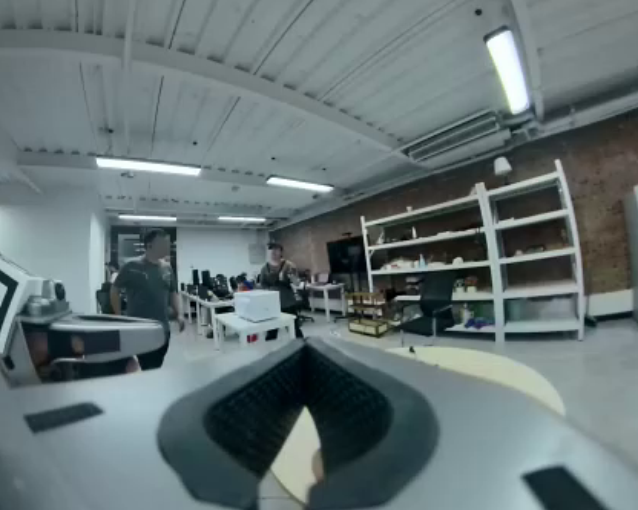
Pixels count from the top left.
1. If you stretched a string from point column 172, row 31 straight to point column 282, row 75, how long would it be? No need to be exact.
About 96 cm.
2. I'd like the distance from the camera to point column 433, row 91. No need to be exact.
About 190 cm.
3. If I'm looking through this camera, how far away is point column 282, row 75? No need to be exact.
About 162 cm.
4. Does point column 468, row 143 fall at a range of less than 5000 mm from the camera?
Yes.
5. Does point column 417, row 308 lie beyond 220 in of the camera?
No.
